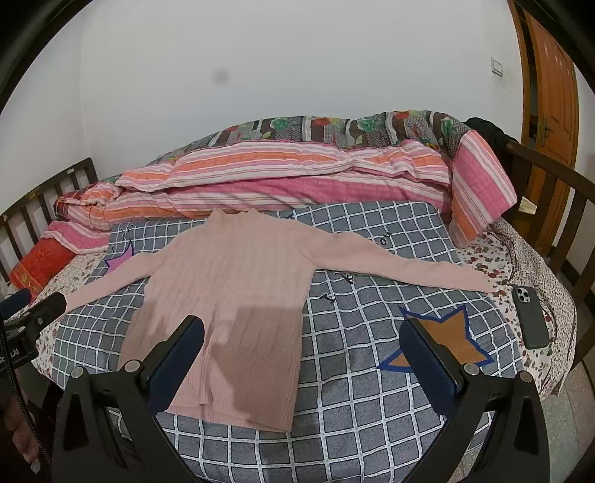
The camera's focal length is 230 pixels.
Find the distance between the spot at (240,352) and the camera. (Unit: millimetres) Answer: 296 mm
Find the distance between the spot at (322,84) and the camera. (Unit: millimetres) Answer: 643 mm
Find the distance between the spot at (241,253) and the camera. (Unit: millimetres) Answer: 508 mm
